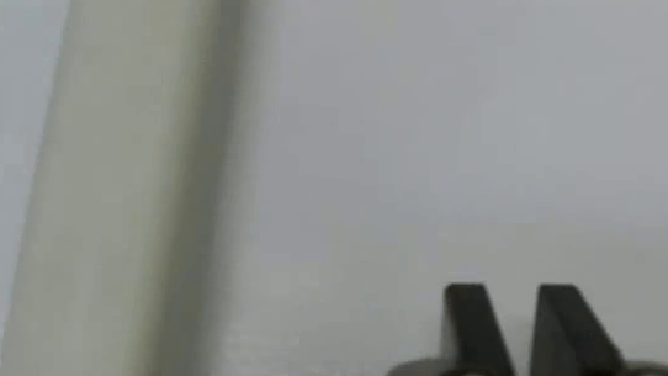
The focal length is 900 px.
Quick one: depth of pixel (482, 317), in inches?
5.9

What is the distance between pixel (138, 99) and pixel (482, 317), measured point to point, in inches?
3.1

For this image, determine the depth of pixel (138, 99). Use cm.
17.7

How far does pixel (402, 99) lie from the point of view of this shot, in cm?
22.4

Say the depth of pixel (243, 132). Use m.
0.221

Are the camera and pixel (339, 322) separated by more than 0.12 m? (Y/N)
Y

